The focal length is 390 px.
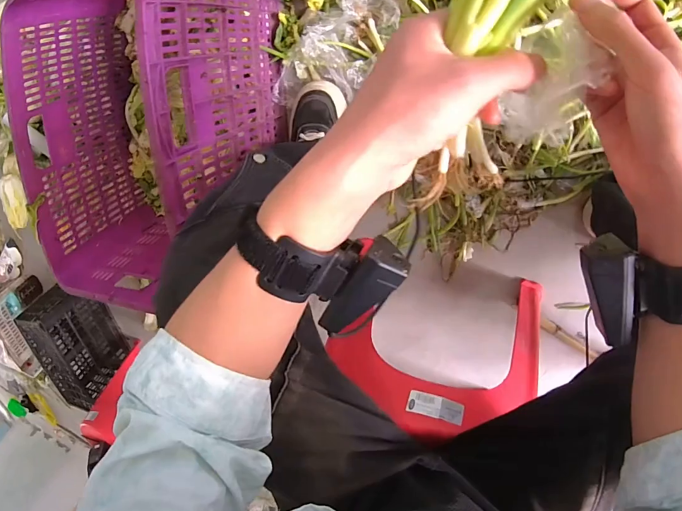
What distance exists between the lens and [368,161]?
194 mm

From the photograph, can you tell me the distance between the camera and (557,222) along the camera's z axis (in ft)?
2.301

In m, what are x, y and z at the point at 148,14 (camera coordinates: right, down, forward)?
(-0.240, -0.298, 0.366)

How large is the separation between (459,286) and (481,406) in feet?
1.287

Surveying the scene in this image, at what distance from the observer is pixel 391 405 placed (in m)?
0.464

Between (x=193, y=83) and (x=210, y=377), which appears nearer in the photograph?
(x=210, y=377)

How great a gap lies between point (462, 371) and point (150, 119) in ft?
2.954

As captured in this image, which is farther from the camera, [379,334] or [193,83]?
[379,334]

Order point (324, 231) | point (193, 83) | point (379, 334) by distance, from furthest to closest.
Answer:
point (379, 334) > point (193, 83) > point (324, 231)

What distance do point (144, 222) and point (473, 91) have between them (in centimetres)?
88.7

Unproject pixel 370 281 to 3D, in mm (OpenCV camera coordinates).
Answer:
(18, 16, 240)

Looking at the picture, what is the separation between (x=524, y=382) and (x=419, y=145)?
504 mm

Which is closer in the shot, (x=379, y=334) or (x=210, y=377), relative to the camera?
(x=210, y=377)

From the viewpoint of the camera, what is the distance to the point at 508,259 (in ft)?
2.550

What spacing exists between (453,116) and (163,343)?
0.226 meters

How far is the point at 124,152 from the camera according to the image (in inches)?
32.08

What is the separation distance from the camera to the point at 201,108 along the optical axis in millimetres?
513

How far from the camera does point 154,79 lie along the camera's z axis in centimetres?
40.2

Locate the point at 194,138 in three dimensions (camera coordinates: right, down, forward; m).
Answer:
(-0.205, -0.164, 0.500)

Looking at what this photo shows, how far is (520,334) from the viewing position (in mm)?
639

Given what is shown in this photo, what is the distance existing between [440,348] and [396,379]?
0.470 m

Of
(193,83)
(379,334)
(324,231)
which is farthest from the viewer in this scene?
(379,334)

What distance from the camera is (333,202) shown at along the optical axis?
0.208 metres
